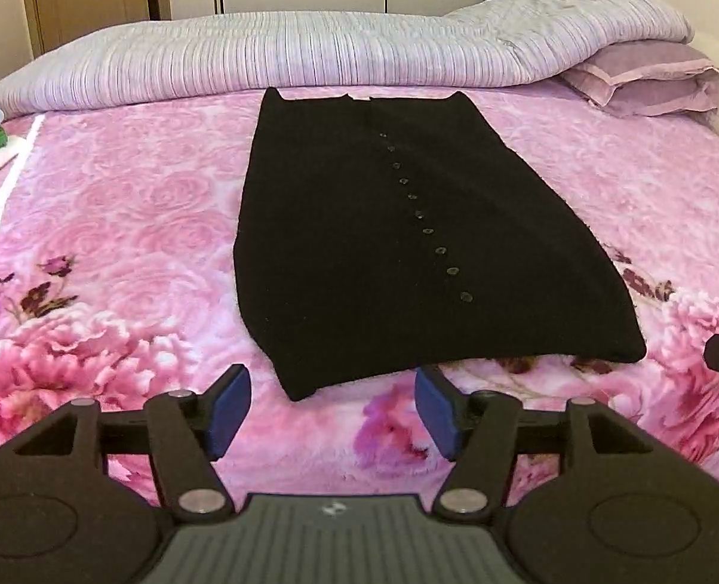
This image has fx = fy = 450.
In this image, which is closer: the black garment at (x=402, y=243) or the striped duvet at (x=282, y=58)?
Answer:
the black garment
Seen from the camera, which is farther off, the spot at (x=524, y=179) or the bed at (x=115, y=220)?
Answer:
the spot at (x=524, y=179)
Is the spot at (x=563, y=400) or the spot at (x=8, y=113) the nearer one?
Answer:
the spot at (x=563, y=400)
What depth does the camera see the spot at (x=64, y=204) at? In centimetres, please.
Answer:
53 cm
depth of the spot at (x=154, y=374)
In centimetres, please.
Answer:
32 cm
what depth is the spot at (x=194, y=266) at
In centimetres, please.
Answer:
42 cm
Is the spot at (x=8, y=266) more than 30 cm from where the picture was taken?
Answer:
yes
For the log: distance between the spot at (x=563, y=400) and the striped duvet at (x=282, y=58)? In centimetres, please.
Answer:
87 cm
